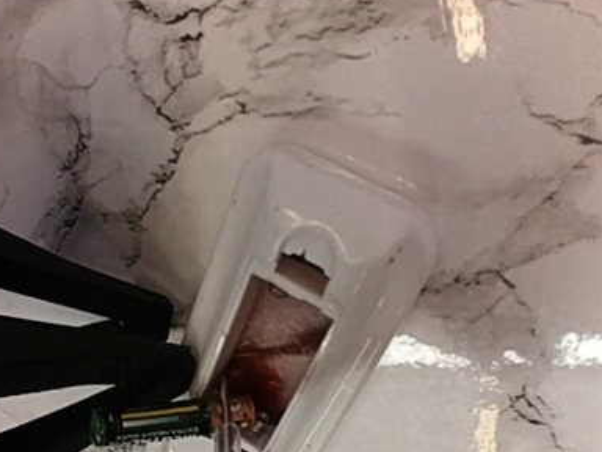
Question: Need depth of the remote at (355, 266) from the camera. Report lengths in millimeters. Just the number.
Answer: 114

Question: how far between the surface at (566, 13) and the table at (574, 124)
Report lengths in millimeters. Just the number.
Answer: 25

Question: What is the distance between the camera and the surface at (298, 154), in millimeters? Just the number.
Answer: 134

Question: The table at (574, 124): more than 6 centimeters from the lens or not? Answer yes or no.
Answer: Yes.

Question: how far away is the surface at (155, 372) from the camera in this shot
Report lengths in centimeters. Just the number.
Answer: 12.7

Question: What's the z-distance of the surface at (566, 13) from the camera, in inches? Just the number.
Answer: 4.2

